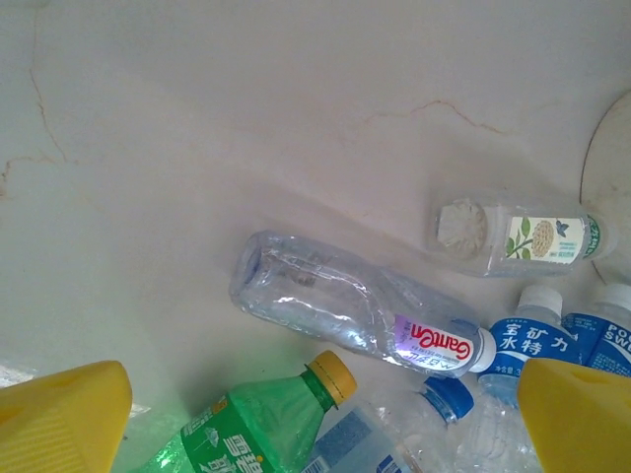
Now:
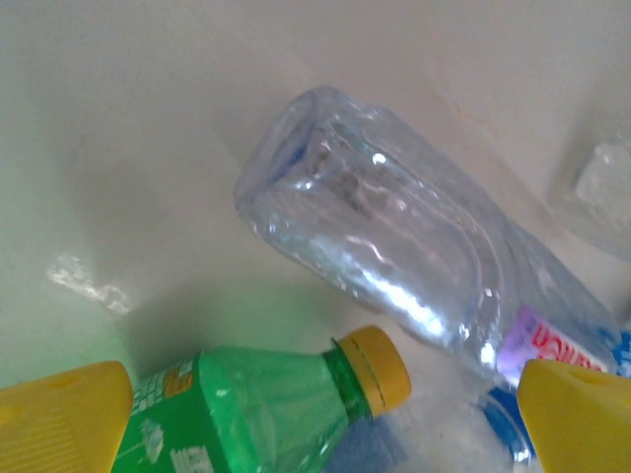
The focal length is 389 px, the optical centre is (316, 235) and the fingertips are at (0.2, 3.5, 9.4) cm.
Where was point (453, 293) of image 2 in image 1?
[356, 318]
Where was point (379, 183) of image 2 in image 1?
[299, 272]
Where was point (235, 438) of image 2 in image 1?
[257, 427]
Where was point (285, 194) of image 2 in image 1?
[254, 288]
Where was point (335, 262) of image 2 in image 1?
[289, 316]
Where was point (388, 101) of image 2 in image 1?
[304, 222]
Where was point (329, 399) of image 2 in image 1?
[309, 400]
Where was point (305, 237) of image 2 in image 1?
[269, 307]
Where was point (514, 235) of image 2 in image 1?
[383, 278]
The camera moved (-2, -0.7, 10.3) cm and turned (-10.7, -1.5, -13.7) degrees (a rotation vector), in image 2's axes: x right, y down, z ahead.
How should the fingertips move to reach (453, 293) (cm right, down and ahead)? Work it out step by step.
In image 1: (356, 318)
Lens distortion: small
With the camera's turn undone = (356, 318) rotated by (10.7, 1.5, 13.7) degrees = (353, 253)
Shift in x = 353 − 453 = -100 px
Pixels from centre = 353 − 316 = 37 px
Depth = (focal length × move right − pixels from centre × move ahead) ÷ shift = (389 × (-2) − 37 × 10.3) ÷ (-100) = (-778 − 381.1) ÷ (-100) = -1159.1 ÷ (-100) = 11.6 cm
Right of the camera = (x − centre x) × depth ÷ focal length = (453 − 316) × 11.6 ÷ 389 = 4.1 cm
Down from the camera = (y − centre y) × depth ÷ focal length = (293 − 235) × 11.6 ÷ 389 = 1.7 cm
From the fingertips = (right, down, depth) − fingertips = (4.1, 1.7, 11.6) − (0.2, 3.5, 9.4) = (3.9, -1.8, 2.2) cm
Is that point where the fingertips would close? no
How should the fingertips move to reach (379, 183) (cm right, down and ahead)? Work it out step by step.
In image 1: (299, 272)
Lens distortion: small
With the camera's turn undone = (299, 272) rotated by (10.7, 1.5, 13.7) degrees = (310, 196)
Shift in x = 310 − 379 = -69 px
Pixels from centre = 310 − 316 = -6 px
Depth = (focal length × move right − pixels from centre × move ahead) ÷ shift = (389 × (-2) − (-6) × 10.3) ÷ (-69) = (-778 − (-61.8)) ÷ (-69) = -716.2 ÷ (-69) = 10.4 cm
Right of the camera = (x − centre x) × depth ÷ focal length = (379 − 316) × 10.4 ÷ 389 = 1.7 cm
Down from the camera = (y − centre y) × depth ÷ focal length = (183 − 235) × 10.4 ÷ 389 = -1.4 cm
From the fingertips = (right, down, depth) − fingertips = (1.7, -1.4, 10.4) − (0.2, 3.5, 9.4) = (1.5, -4.9, 1.0) cm
Is that point where the fingertips would close? no
